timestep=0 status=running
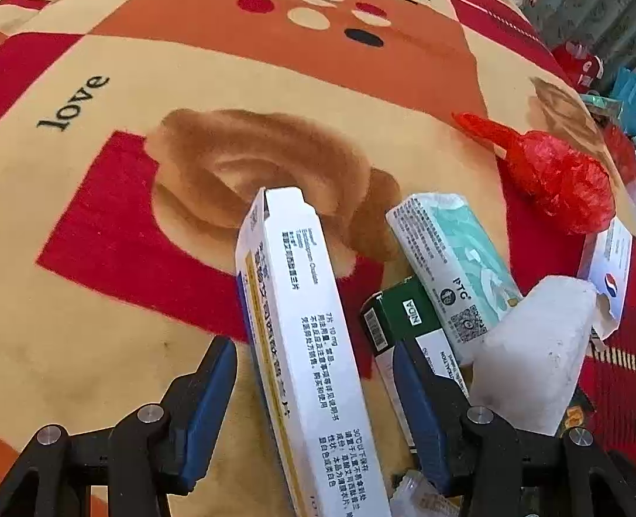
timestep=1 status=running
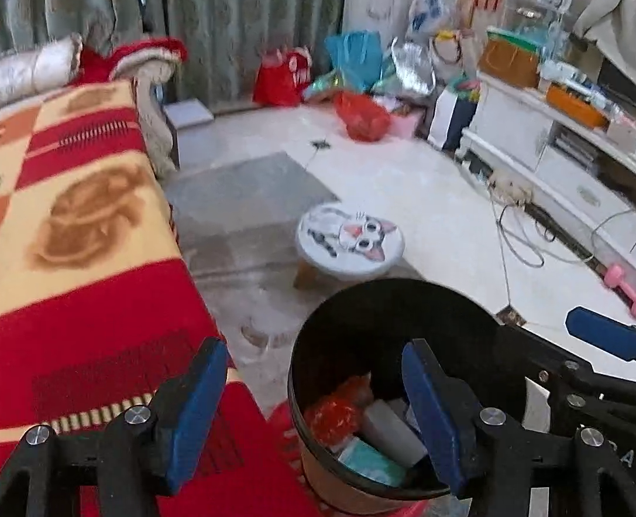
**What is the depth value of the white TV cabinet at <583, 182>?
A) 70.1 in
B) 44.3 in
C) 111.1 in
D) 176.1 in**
B

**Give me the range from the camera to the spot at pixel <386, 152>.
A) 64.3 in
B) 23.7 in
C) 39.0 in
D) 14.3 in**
A

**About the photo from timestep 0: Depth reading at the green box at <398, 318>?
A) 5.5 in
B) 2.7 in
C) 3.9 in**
A

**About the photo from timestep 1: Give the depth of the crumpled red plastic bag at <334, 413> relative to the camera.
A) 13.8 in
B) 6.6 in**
A

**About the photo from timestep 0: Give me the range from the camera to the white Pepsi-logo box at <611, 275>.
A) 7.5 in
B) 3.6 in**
A

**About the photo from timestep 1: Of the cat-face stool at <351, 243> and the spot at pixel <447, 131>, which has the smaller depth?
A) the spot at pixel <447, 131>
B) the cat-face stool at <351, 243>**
B

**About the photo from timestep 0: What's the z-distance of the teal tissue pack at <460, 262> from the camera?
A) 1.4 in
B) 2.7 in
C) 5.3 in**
C

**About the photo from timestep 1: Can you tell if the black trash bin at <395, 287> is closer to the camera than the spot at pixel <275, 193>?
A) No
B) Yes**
B

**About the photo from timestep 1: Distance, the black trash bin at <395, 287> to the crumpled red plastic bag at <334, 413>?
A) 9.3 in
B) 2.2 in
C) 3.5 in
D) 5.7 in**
D

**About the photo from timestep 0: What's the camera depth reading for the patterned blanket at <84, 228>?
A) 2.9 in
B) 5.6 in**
B

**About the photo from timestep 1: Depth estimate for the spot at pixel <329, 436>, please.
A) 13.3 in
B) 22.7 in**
A

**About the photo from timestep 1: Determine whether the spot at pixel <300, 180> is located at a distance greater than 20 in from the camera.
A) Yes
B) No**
A

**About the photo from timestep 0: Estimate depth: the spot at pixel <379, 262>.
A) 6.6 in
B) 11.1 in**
A

